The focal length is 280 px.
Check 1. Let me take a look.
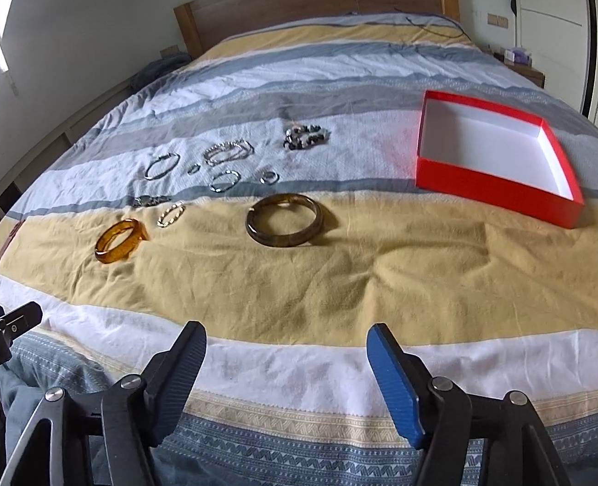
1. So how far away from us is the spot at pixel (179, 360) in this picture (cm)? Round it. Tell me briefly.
Looks like 8 cm.
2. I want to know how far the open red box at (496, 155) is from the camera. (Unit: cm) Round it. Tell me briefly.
30 cm from the camera.
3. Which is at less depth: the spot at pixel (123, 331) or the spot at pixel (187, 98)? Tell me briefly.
Going with the spot at pixel (123, 331).
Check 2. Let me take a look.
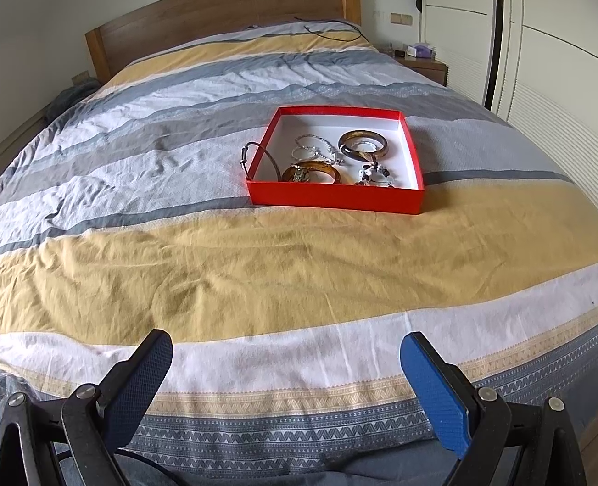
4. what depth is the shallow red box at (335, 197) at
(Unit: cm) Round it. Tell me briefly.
31 cm.
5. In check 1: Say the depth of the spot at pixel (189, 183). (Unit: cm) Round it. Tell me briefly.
About 36 cm.
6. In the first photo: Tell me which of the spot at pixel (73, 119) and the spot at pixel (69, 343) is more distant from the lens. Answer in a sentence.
The spot at pixel (73, 119) is further away.
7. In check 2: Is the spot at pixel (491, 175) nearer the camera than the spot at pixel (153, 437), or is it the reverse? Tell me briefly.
The spot at pixel (153, 437), by the look of it.
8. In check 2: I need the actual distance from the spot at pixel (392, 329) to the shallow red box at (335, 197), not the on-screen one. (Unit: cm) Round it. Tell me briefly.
Around 16 cm.
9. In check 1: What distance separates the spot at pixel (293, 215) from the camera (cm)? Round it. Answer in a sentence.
That's 28 cm.
